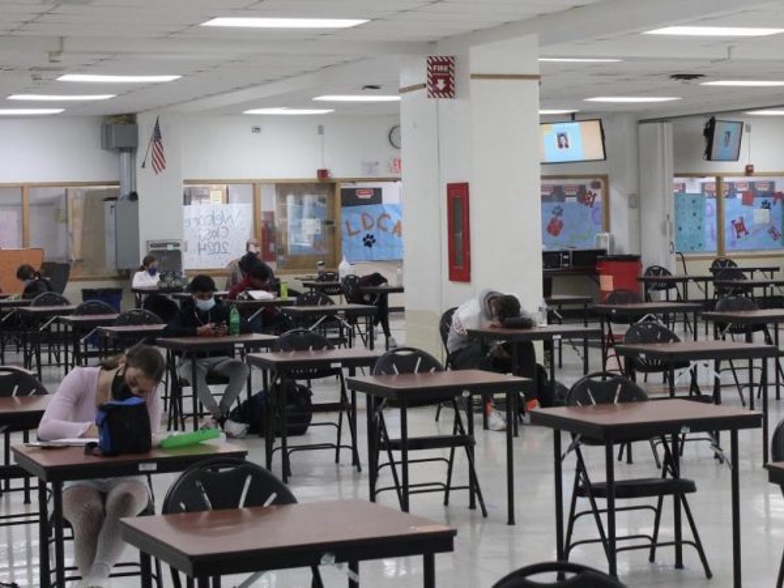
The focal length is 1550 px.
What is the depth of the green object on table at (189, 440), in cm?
594.9
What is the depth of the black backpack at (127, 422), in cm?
579.3
